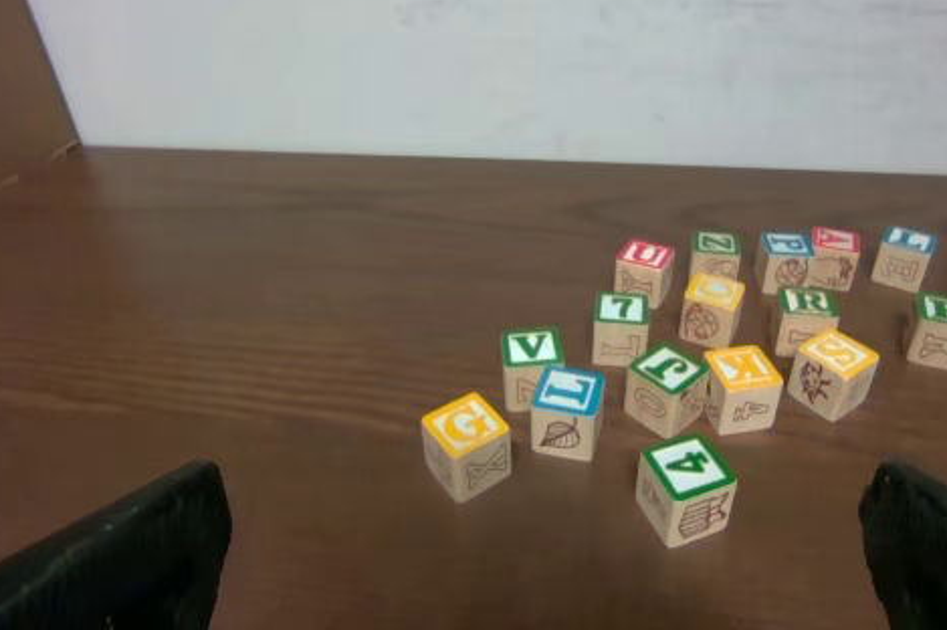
How much is the width of the blue-lettered cube?
3.1 cm
